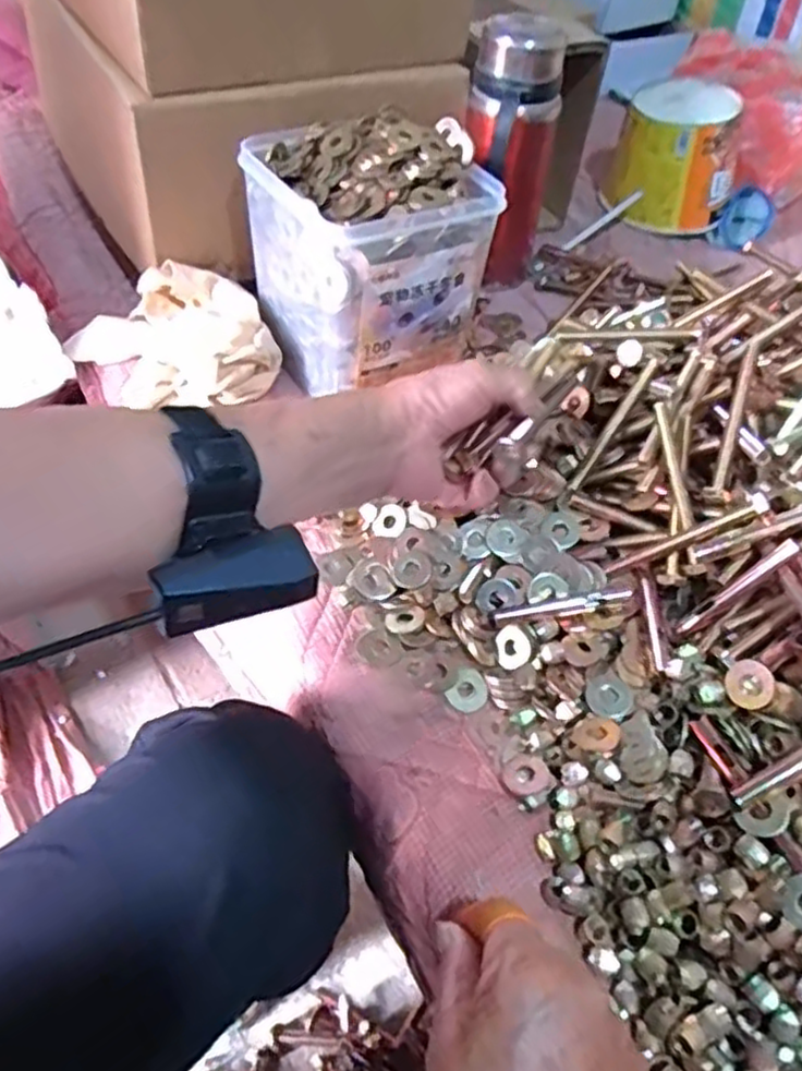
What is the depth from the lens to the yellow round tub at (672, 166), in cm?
82.7
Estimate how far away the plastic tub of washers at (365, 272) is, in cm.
58.8
